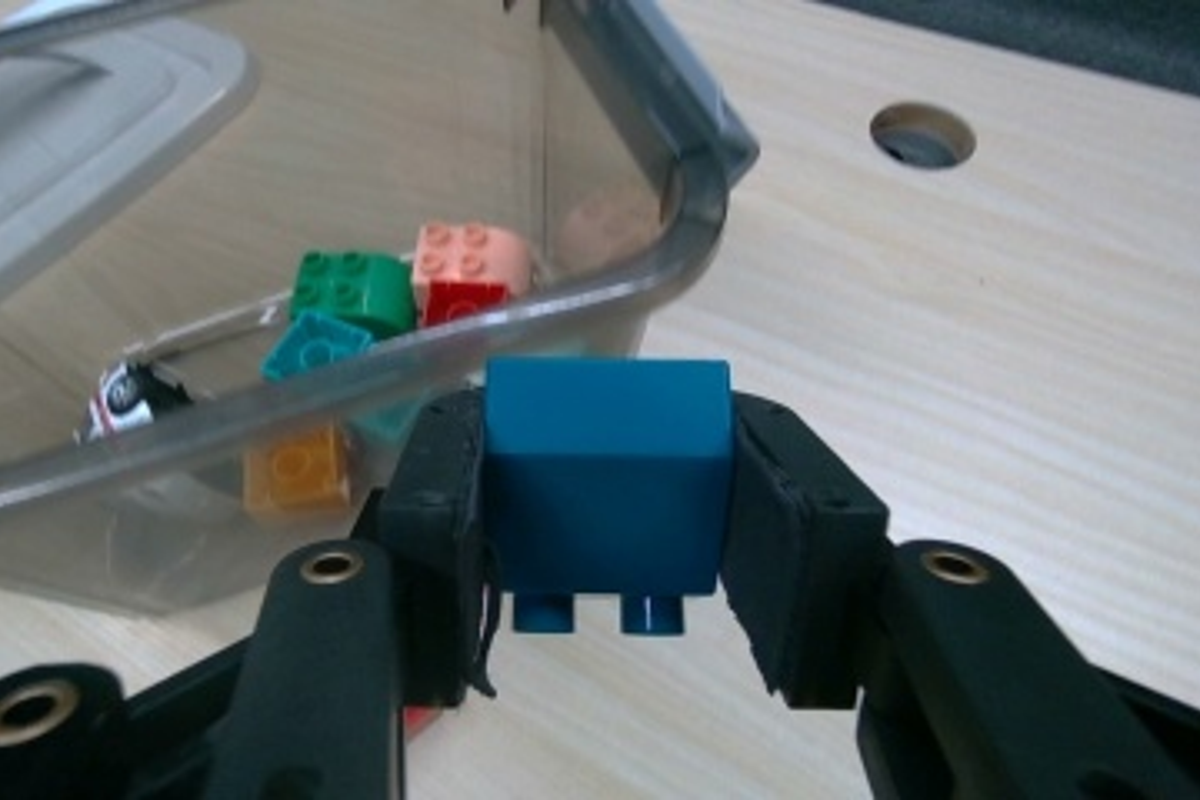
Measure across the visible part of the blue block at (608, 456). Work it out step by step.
Physical size ≈ 3.3 cm
Endpoints: (608, 361), (608, 591)
Apparent size = 591 - 361 = 230 px
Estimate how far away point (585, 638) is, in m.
0.244
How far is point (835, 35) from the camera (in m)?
0.399
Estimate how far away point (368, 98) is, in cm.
27.1
